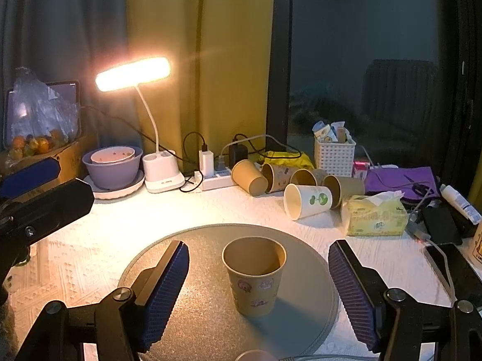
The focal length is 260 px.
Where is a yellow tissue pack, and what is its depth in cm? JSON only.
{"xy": [380, 214], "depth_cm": 42.6}
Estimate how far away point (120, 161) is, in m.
0.539
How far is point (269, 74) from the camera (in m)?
0.667
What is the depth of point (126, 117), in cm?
60.8
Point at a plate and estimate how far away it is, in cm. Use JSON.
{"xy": [100, 194], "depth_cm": 52.2}
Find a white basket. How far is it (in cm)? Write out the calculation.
Pixel: (334, 158)
Opposite edges: (314, 156), (353, 160)
Size in the image = sqrt((353 - 314)^2 + (160 - 156)^2) = 39 px
Physical size ≈ 10.4 cm
Distance = focal length * physical size / size in the image = 260 * 10.4 / 39 = 69.3 cm
